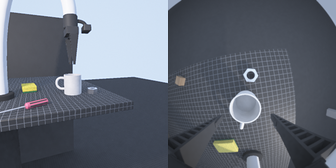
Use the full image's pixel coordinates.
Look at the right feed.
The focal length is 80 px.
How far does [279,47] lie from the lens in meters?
1.014

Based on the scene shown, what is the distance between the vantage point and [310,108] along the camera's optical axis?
3.444 feet

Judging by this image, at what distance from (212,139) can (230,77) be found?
269mm

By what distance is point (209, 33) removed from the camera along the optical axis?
94.5 centimetres

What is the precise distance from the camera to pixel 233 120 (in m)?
0.242

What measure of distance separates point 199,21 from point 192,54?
2.534 ft

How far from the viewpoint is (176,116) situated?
0.223 metres

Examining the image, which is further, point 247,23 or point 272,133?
point 247,23

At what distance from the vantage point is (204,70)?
0.236 metres

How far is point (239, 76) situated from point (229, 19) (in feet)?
4.477

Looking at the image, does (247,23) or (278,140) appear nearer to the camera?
(278,140)

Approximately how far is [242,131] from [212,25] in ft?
4.970

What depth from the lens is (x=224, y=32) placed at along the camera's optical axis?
3.157ft

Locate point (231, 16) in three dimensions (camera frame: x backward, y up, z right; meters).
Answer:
(-0.967, 1.208, -0.370)

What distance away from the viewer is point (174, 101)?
223 mm

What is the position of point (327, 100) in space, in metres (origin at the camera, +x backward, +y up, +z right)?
(-1.089, -0.354, 1.637)
